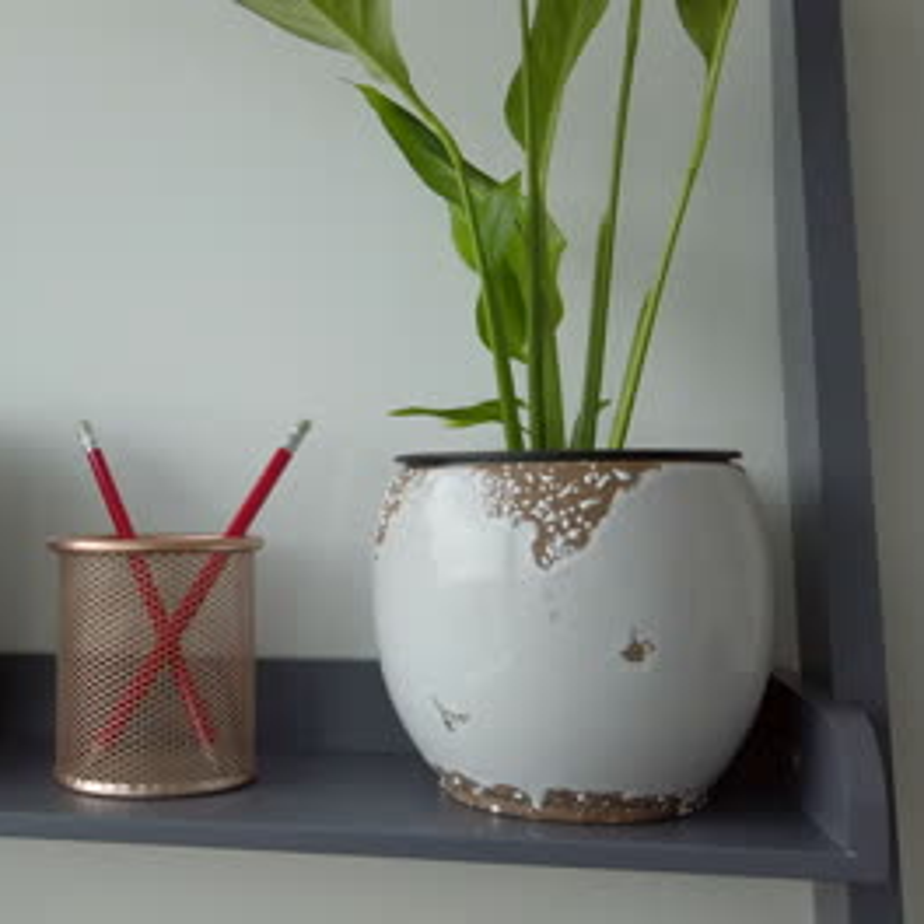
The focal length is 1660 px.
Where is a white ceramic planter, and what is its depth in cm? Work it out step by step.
Location: (575, 628)
Endpoints: (376, 568), (764, 684)
Size in the image = √((764 − 376)² + (684 − 568)²) = 405 px
Actual size ≈ 15.1 cm
Depth = focal length × actual size ÷ size in the image = 1660 × 15.1 ÷ 405 = 61.9 cm
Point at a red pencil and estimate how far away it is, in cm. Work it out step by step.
Location: (197, 596)
Endpoints: (103, 743), (306, 421)
Size in the image = √((306 − 103)² + (743 − 421)²) = 381 px
Actual size ≈ 16.1 cm
Depth = focal length × actual size ÷ size in the image = 1660 × 16.1 ÷ 381 = 70.1 cm
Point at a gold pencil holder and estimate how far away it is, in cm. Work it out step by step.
Location: (155, 666)
Endpoints: (152, 796), (159, 537)
Size in the image = √((159 − 152)² + (796 − 537)²) = 259 px
Actual size ≈ 11.0 cm
Depth = focal length × actual size ÷ size in the image = 1660 × 11.0 ÷ 259 = 70.5 cm
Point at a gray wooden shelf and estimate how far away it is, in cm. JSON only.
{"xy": [281, 813], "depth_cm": 66.1}
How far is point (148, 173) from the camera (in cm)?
82.2
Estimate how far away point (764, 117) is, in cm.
76.0
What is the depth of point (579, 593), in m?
0.611
